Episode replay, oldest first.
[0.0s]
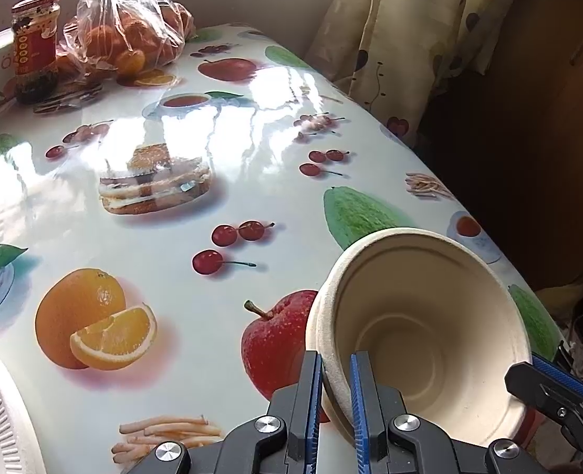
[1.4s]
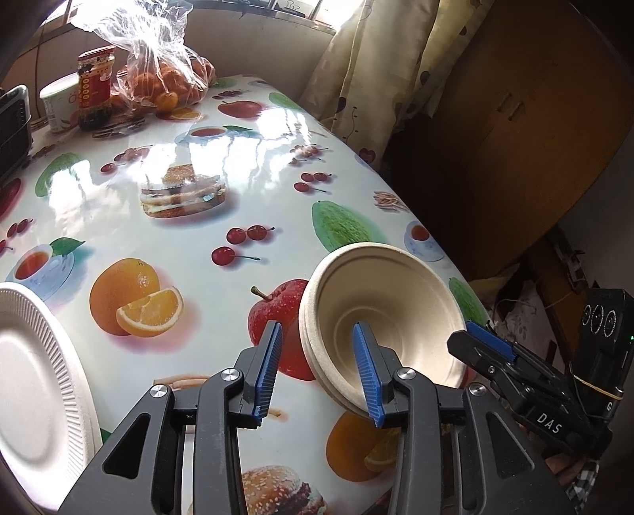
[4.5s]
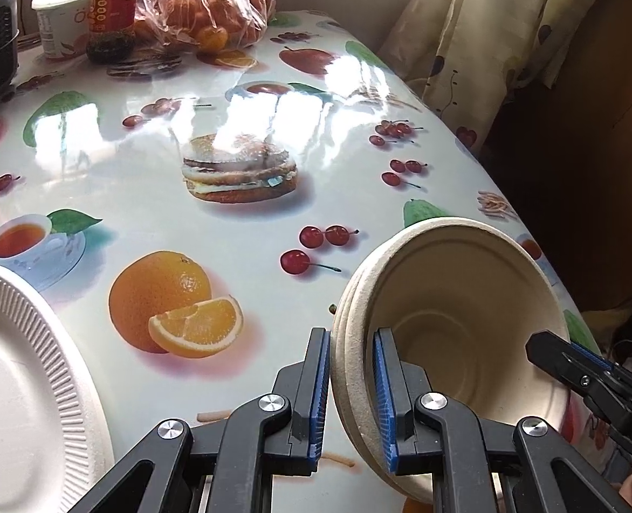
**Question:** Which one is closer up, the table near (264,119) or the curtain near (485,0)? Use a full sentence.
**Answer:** The nearer to the camera, of the table near (264,119) and the curtain near (485,0), is the table.

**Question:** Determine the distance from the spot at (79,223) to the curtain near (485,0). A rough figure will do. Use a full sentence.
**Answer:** The 3D distance between the spot at (79,223) and the curtain near (485,0) comes to 631 mm.

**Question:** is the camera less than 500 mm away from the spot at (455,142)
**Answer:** yes

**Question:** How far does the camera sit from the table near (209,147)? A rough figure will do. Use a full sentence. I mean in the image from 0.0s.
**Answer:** The table near (209,147) has a depth from the camera of 281 mm.

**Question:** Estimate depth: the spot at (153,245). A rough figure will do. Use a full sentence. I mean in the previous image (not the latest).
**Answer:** The spot at (153,245) appears at a camera distance of 172 mm.

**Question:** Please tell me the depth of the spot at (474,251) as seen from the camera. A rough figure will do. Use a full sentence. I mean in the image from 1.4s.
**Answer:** From the look of it, the spot at (474,251) is 801 mm from the camera.

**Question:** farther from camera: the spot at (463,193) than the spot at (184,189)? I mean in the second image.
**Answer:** yes

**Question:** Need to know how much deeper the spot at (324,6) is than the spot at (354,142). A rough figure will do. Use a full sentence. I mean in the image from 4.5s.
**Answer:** Along the viewing axis, the spot at (324,6) lies beyond the spot at (354,142) by 237 mm.

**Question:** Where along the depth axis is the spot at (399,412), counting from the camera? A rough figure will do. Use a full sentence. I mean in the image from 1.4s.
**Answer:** The spot at (399,412) lies at roughly 63 mm from the camera.

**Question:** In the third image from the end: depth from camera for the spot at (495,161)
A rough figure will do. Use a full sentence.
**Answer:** The photo places the spot at (495,161) at a depth of 804 mm.

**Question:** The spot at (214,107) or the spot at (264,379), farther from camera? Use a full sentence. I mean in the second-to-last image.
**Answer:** For the spot at (214,107) versus the spot at (264,379), the deeper object is the spot at (214,107).

